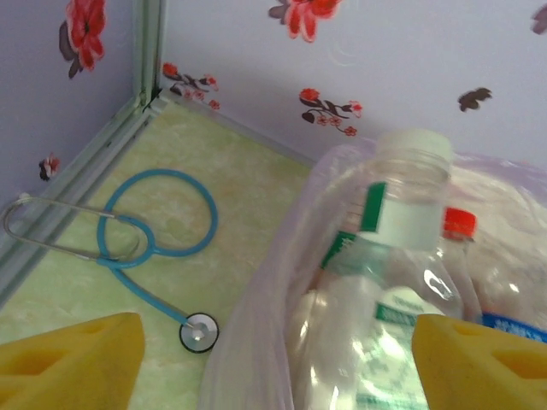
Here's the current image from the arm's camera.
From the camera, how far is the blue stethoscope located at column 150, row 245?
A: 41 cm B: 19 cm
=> A
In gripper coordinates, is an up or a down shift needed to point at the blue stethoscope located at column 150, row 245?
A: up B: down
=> B
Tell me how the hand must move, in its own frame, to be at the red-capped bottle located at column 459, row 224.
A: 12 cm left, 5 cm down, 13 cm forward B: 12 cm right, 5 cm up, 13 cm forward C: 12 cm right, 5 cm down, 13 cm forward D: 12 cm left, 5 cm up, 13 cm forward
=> C
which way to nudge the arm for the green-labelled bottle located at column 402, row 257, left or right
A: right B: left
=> A
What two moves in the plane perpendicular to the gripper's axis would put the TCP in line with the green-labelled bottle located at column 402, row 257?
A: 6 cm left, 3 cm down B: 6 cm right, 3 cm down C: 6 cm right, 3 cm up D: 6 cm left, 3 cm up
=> B
